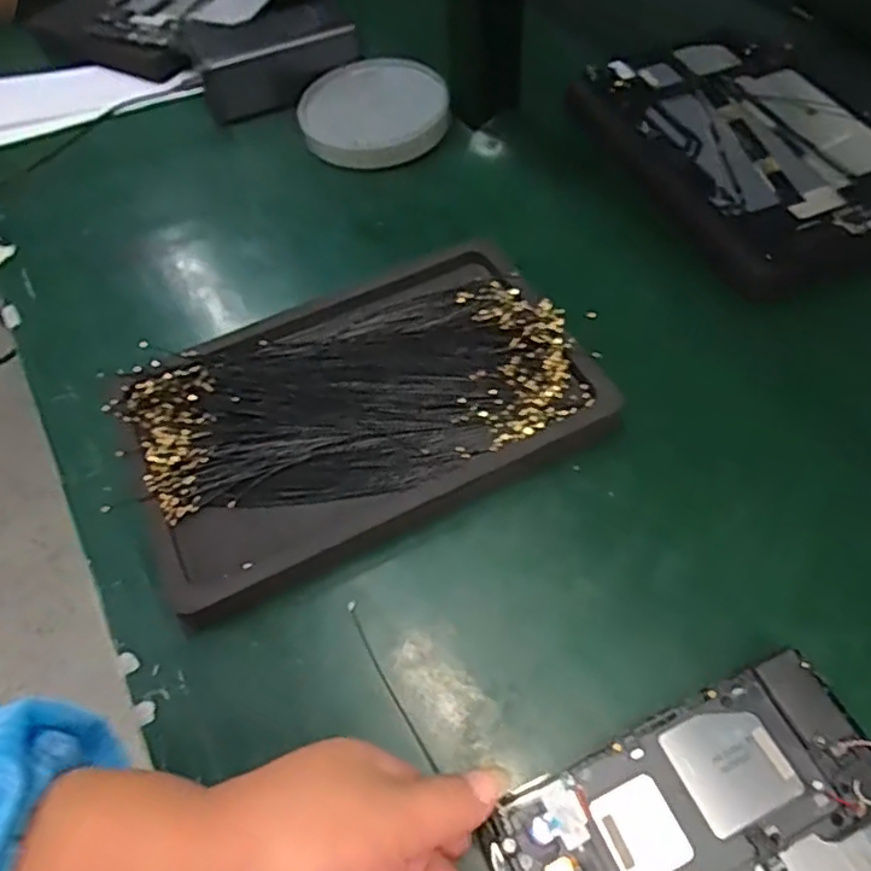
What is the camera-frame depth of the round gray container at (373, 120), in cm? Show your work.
Opposite edges: (296, 113), (450, 113)
Physical size across the line of sight ≈ 11.7 cm
Size in the image = 450 - 296 = 154 px
Focal length ≈ 720 px
Distance = focal length × physical size / size in the image = 720 × 11.7 / 154 = 54.7 cm
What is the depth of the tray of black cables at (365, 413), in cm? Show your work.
Opposite edges: (144, 509), (560, 311)
Physical size across the line of sight ≈ 25.0 cm
Size in the image = √((560 - 144)² + (509 - 311)²) = 461 px
Distance = focal length × physical size / size in the image = 720 × 25.0 / 461 = 39.0 cm
